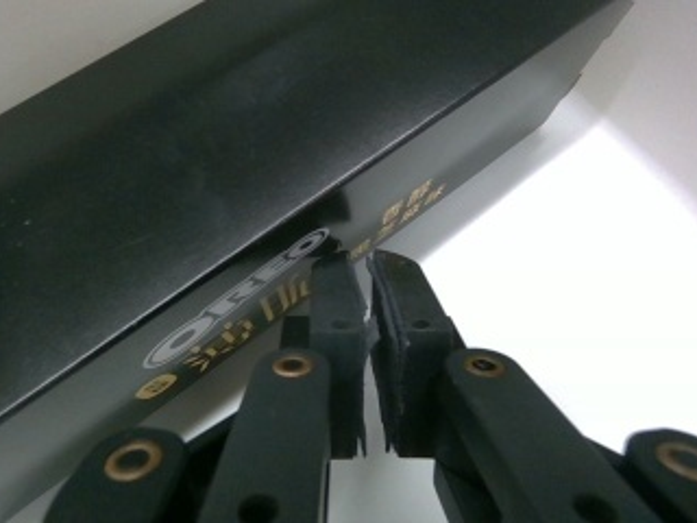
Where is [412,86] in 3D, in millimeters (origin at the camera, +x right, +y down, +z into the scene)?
(12, -34, 92)

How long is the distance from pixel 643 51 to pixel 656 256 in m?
0.056

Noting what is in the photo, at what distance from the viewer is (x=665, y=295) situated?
136 millimetres

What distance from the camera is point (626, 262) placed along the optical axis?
0.455 ft

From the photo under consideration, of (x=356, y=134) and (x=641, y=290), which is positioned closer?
(x=356, y=134)

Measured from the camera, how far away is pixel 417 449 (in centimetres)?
8.1

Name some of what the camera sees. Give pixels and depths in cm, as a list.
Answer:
- black box (181, 186): 8.3 cm

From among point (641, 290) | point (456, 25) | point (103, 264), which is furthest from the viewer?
point (641, 290)

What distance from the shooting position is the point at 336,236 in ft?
0.299

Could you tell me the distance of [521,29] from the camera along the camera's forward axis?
0.321 ft

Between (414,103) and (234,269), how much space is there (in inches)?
1.81

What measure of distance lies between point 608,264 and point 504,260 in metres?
0.030

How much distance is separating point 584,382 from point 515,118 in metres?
0.071

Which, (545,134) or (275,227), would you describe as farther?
(545,134)

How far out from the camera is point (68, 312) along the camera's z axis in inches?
2.92

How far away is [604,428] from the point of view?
0.407 ft

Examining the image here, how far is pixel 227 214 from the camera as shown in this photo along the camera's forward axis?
0.267 ft

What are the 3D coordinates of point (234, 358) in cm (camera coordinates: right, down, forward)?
(-2.7, 2.3, 11.0)
